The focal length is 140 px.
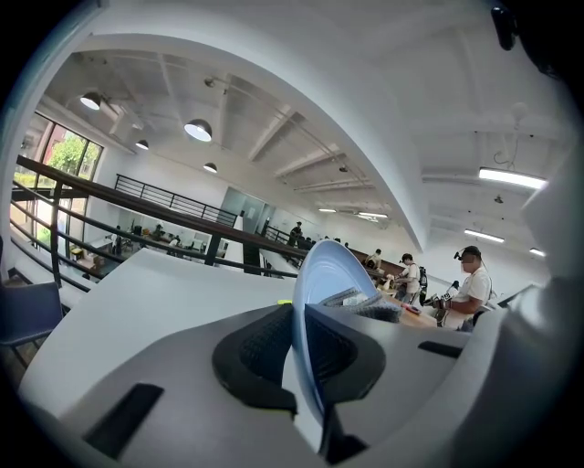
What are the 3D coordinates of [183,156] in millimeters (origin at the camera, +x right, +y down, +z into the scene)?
(-4511, -3383, 4415)

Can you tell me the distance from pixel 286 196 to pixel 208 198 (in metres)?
3.820

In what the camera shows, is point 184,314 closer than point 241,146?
Yes

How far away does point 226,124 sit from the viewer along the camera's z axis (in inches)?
140.14

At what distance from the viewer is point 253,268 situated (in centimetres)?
99.9

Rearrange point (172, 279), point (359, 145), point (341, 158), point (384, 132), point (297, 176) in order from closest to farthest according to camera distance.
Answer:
point (172, 279) < point (359, 145) < point (384, 132) < point (341, 158) < point (297, 176)

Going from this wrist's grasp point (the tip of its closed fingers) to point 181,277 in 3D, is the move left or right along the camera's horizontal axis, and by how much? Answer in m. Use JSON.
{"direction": "left", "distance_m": 0.498}

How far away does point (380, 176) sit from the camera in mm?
1521

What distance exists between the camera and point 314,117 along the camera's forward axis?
102.1 centimetres

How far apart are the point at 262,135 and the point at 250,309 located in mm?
5066

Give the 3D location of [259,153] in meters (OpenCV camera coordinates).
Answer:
(-1.325, -3.488, 5.105)

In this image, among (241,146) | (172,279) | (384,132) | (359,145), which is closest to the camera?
(172,279)

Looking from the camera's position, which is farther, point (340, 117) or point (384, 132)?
point (384, 132)

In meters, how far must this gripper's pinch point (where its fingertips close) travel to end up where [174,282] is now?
0.603

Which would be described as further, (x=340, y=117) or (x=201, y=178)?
(x=201, y=178)

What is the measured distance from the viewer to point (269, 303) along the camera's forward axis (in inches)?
24.71

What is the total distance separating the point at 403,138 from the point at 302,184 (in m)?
5.053

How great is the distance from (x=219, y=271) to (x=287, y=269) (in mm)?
3556

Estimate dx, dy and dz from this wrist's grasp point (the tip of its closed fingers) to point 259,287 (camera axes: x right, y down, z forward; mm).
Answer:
(-189, 229, 633)

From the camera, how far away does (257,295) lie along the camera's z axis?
0.650m

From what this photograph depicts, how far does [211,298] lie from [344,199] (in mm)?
6403

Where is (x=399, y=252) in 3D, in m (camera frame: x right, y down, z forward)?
(4.201, 0.596, 4.586)

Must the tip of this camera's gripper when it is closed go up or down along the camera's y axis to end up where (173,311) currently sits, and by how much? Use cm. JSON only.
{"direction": "down", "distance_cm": 17.8}

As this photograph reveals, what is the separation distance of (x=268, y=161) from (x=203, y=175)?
295.0cm

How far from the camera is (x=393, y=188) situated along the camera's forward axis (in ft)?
5.741

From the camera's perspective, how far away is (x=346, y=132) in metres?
1.091

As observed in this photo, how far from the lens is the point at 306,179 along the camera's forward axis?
19.309 ft
